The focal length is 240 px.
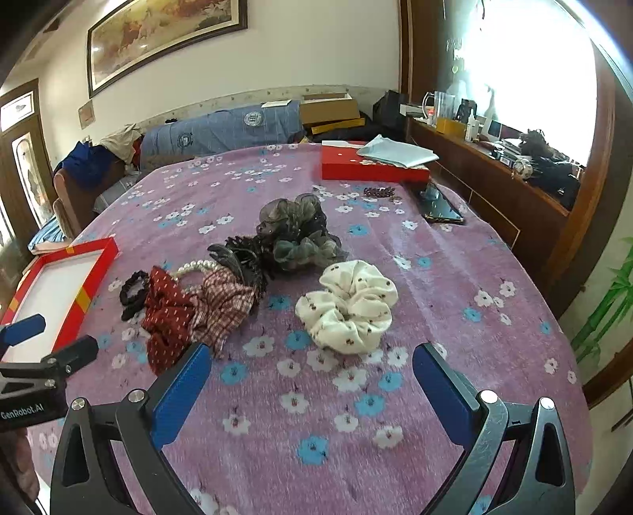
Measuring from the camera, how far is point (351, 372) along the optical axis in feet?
0.606

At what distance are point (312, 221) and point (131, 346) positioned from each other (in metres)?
0.247

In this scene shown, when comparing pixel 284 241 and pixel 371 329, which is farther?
pixel 284 241

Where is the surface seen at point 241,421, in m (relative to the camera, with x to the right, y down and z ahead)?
(-0.054, 0.113, 0.154)

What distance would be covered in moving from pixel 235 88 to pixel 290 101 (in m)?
0.520

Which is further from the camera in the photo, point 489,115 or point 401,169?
point 489,115

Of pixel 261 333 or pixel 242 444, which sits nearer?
pixel 242 444

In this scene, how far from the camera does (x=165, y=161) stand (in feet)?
4.956

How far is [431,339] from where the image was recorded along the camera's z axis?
0.659 ft

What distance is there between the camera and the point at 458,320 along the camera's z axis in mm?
214

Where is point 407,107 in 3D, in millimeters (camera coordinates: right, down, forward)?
(472, -826, 937)

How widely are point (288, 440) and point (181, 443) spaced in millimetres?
86

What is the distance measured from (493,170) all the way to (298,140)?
3.906 ft

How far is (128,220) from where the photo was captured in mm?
408

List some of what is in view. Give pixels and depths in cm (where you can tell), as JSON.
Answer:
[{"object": "dark glossy phone", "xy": [441, 205], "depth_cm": 38.3}, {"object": "dark wooden sideboard", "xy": [495, 185], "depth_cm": 44.0}, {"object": "wide framed painting", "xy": [157, 36]}, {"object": "closed red flat box", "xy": [372, 168], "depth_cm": 45.6}]

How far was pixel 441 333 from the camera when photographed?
8.08 inches

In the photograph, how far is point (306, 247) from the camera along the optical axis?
0.786 ft

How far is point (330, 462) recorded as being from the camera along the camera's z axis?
131 millimetres
